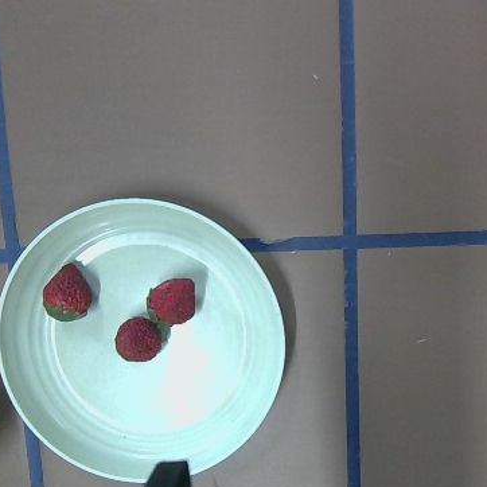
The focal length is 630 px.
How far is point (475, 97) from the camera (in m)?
0.435
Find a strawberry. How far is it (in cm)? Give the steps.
Pixel: (67, 295)
Opposite edges: (51, 279), (85, 314)
Size in the image = √((85 - 51)² + (314 - 279)²) = 49 px
Actual size ≈ 3.1 cm
Depth = focal length · actual size / size in the image = 630 · 3.1 / 49 = 39.9 cm
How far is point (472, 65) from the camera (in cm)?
43.1
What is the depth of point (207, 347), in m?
0.456
